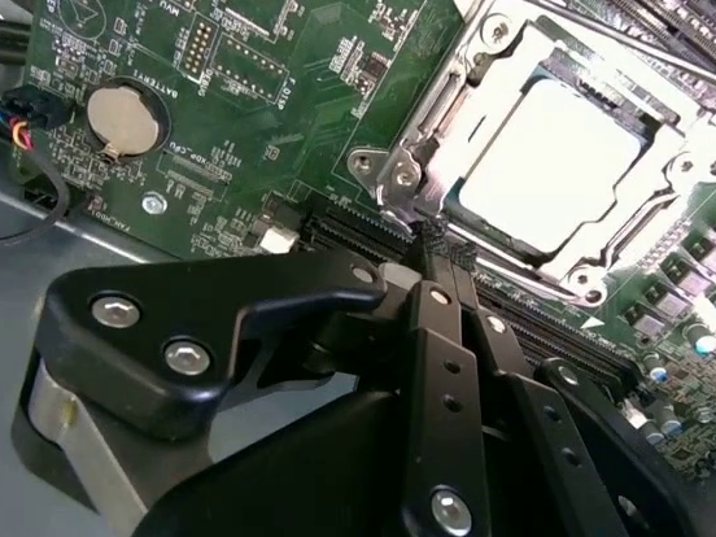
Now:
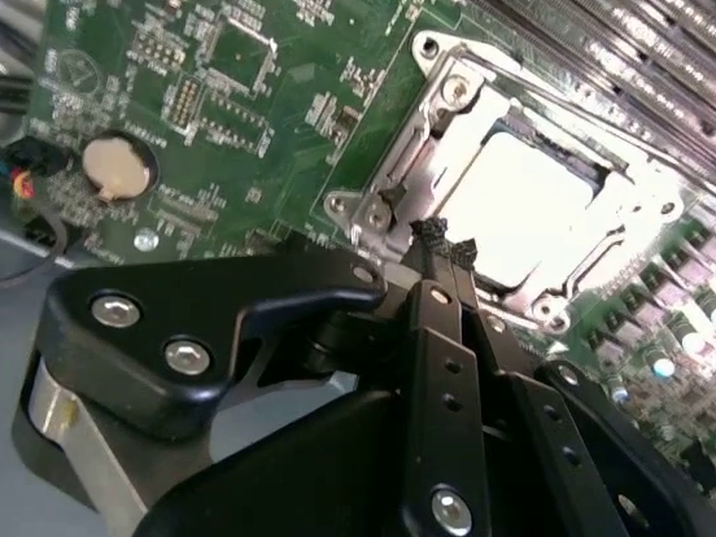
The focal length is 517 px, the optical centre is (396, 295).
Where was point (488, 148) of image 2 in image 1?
[529, 97]
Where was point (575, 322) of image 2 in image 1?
[612, 294]
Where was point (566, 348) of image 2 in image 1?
[601, 322]
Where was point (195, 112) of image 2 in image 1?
[209, 58]
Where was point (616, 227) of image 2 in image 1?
[662, 188]
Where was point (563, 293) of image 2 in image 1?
[601, 262]
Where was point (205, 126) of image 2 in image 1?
[220, 74]
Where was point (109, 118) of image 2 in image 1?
[116, 65]
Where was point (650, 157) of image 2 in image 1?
[702, 108]
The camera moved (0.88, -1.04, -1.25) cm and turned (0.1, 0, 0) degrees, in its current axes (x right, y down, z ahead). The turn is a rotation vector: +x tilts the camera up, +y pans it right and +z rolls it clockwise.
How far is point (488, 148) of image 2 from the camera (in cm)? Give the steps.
Same point in image 1: (529, 97)
Lens distortion: small
Corrected for the turn = (529, 97) rotated by (-0.1, 0, 0) degrees = (529, 98)
Shift in y = 98 - 148 = -50 px
Pixels from centre = 98 - 295 = -197 px
Depth = (focal length · move down - pixels from centre · move ahead) / shift = (517 · (-1.04) - (-197) · (-1.25)) / (-50) = (-537.68 - 246.25) / (-50) = -783.93 / (-50) = 15.7 cm
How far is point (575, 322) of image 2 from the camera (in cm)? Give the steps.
Same point in image 1: (612, 294)
Lens distortion: small
Corrected for the turn = (612, 294) rotated by (-0.1, 0, 0) degrees = (612, 295)
Shift in x = 612 - 575 = 37 px
Pixels from centre = 612 - 396 = 216 px
Depth = (focal length · move right - pixels from centre · move ahead) / shift = (517 · 0.88 - 216 · (-1.25)) / 37 = (454.96 - (-270)) / 37 = 724.96 / 37 = 19.6 cm
